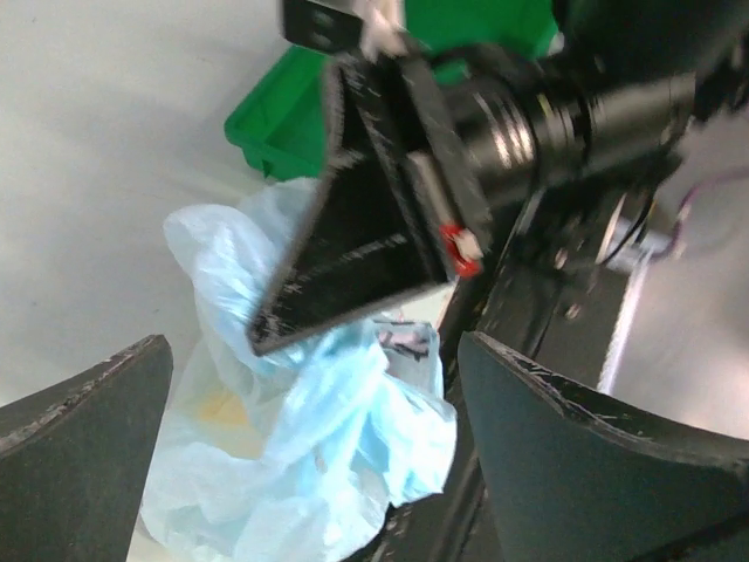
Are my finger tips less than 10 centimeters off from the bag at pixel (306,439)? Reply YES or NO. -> YES
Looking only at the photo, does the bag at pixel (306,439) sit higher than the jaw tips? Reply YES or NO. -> NO
